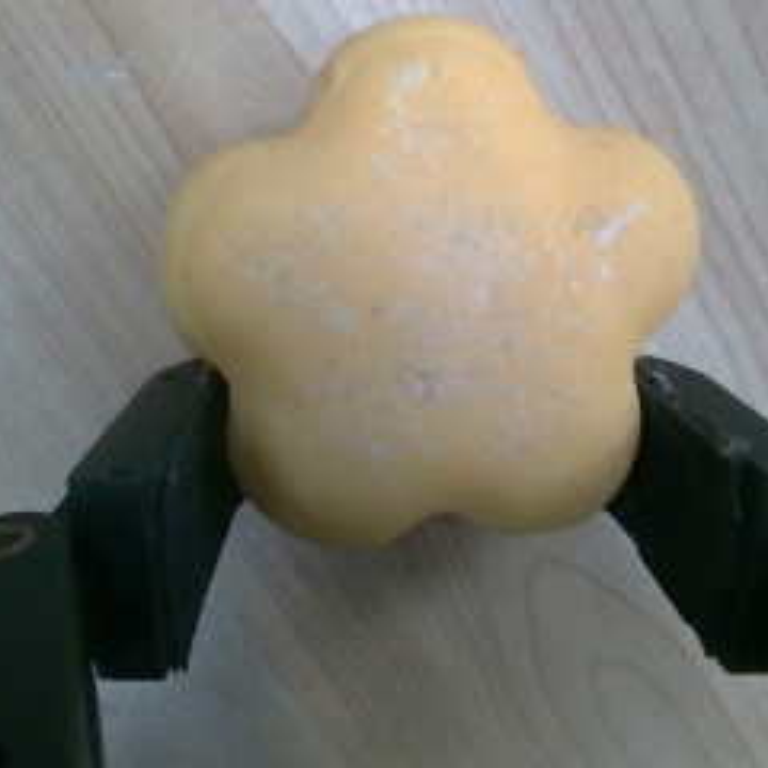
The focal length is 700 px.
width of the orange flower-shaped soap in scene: 2.2 inches.
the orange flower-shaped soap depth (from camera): 2.8 inches.
